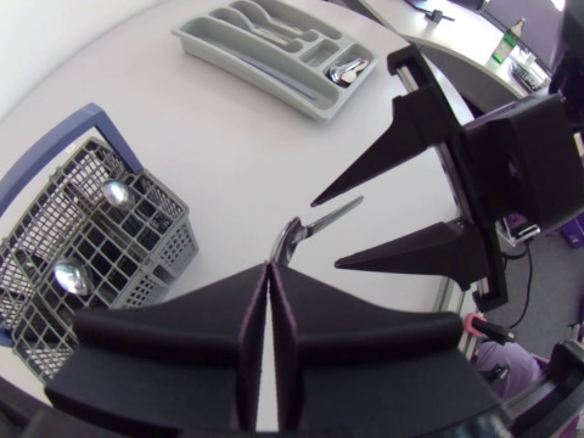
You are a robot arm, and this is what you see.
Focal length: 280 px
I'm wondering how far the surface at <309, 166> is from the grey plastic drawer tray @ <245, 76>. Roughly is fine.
0.20m
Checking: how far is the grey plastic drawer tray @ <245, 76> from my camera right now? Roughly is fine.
0.43m
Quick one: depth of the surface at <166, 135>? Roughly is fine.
0.38m
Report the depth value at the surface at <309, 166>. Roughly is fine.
0.40m
